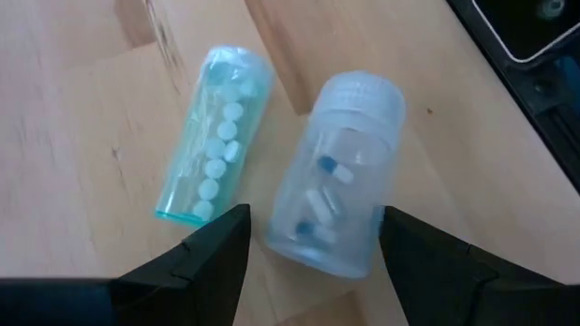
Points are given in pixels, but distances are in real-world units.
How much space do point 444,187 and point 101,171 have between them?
5.53 inches

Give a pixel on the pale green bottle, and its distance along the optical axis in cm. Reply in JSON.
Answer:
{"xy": [214, 137], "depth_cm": 11.0}

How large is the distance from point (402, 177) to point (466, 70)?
0.214 feet

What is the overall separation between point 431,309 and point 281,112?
0.091 meters

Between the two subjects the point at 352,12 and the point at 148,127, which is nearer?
the point at 148,127

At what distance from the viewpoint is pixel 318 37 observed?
14.5 cm

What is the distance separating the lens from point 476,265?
6.4 cm

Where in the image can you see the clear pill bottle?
(336, 174)

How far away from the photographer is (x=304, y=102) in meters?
0.134

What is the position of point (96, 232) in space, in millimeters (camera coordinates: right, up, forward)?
(-73, -26, 114)

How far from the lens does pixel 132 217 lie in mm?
116

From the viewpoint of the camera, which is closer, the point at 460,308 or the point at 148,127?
the point at 460,308

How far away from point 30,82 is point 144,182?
0.226ft

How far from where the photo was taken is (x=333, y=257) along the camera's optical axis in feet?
0.337

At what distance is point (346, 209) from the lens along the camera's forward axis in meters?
0.107

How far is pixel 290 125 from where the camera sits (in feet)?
0.430

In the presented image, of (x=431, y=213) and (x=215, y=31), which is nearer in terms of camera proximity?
(x=431, y=213)

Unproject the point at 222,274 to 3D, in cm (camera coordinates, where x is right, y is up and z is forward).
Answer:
(-1.6, -2.7, 7.3)

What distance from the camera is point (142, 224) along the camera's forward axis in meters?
0.116
